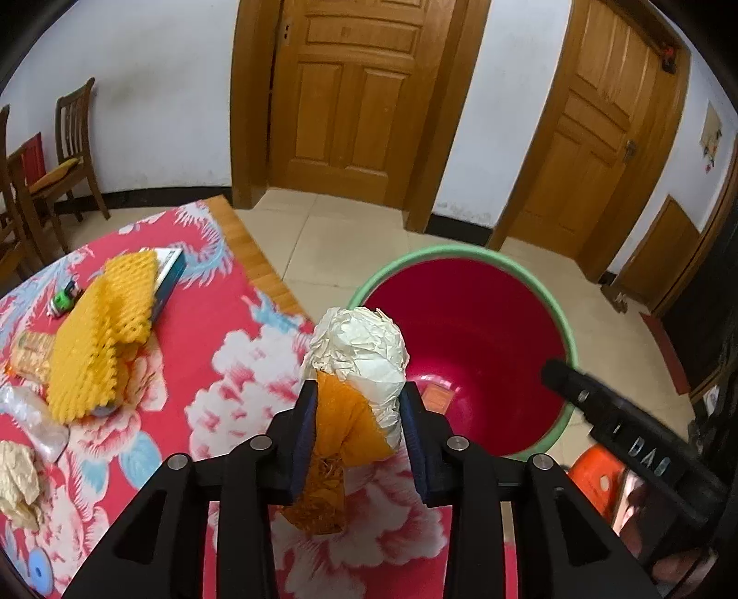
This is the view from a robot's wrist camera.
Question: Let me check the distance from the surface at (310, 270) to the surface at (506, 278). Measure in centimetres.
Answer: 86.2 cm

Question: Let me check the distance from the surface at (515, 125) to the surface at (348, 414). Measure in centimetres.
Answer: 135.5 cm

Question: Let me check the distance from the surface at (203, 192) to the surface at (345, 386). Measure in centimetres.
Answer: 154.1 cm

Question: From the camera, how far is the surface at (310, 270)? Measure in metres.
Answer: 1.073 m

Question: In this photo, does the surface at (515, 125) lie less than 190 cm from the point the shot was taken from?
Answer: yes

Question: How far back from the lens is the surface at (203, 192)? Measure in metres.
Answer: 1.219 m

